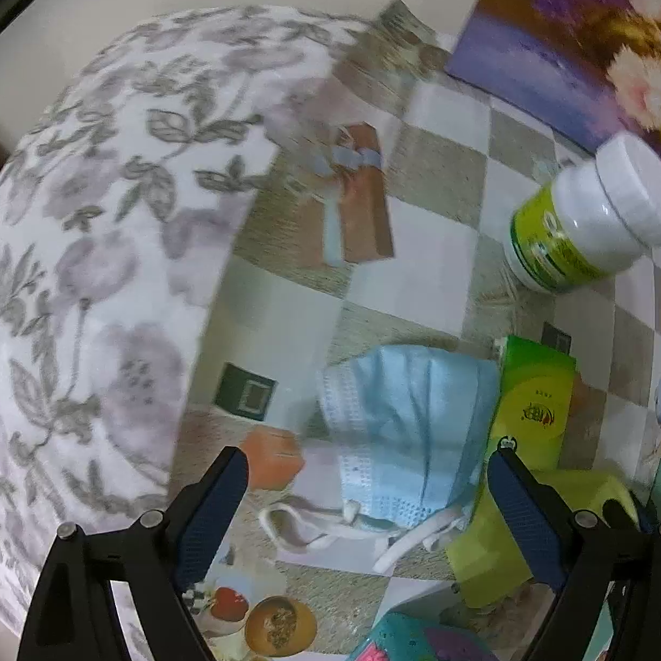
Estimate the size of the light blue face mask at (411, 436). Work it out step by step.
Physical span ~ 7.3 cm
Edge pixels: (324, 417), (483, 452)
Apparent span = sqrt((483 - 324)**2 + (452 - 417)**2) = 163 px
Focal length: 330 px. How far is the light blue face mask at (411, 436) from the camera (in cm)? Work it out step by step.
Depth = focal length * physical span / apparent span = 330 * 7.3 / 163 = 14.8 cm
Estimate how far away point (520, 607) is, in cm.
16.2
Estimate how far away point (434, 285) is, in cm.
16.8
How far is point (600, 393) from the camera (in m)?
0.183
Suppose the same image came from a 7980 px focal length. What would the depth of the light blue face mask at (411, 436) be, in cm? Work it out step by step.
Depth = focal length * physical span / apparent span = 7980 * 7.3 / 163 = 357.4 cm
